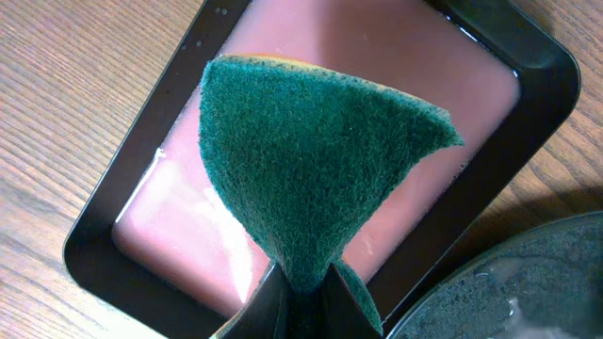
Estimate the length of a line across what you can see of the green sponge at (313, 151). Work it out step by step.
Physical span ~ 5.3 cm
Edge pixels: (269, 257), (346, 75)
Apparent span = sqrt((346 - 269)**2 + (257 - 75)**2) = 198 px
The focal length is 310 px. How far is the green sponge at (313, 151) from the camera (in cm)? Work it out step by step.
Depth = focal length * physical span / apparent span = 310 * 5.3 / 198 = 8.3 cm
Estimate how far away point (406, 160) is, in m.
0.079
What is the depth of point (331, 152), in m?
0.076
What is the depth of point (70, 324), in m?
0.244
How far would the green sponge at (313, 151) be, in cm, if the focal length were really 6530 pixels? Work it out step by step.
Depth = focal length * physical span / apparent span = 6530 * 5.3 / 198 = 174.8 cm
